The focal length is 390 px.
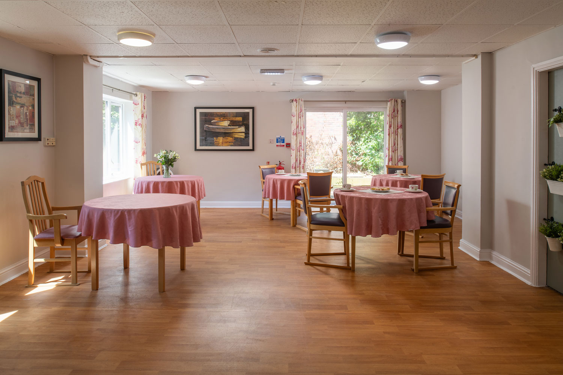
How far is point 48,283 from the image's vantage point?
12.8ft

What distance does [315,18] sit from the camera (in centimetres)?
348

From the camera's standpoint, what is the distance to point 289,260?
4.70 meters

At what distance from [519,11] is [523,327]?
2550 mm

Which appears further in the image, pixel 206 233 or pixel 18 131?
pixel 206 233

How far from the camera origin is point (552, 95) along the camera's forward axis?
12.3ft

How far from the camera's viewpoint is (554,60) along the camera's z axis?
3.58 meters

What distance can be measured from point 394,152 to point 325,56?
4.14 metres

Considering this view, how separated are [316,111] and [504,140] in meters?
4.81

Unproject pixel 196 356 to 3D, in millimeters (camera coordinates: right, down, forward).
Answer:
(-551, 1089, 2529)

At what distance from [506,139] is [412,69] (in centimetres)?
213

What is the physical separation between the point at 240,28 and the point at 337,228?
7.57ft

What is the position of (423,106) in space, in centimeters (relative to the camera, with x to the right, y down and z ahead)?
(305, -174, 845)

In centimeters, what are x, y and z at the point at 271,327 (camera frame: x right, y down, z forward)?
(-7, 105, 292)

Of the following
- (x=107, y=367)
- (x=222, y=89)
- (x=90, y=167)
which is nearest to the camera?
(x=107, y=367)

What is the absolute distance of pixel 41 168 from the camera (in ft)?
15.3

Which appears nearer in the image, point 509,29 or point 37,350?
point 37,350

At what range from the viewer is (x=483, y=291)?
12.2 ft

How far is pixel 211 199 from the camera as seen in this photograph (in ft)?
29.0

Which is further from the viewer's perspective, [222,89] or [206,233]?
[222,89]

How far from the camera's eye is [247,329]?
9.52 ft

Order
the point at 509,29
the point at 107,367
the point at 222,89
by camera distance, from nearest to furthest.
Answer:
the point at 107,367, the point at 509,29, the point at 222,89

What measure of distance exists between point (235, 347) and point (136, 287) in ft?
5.31
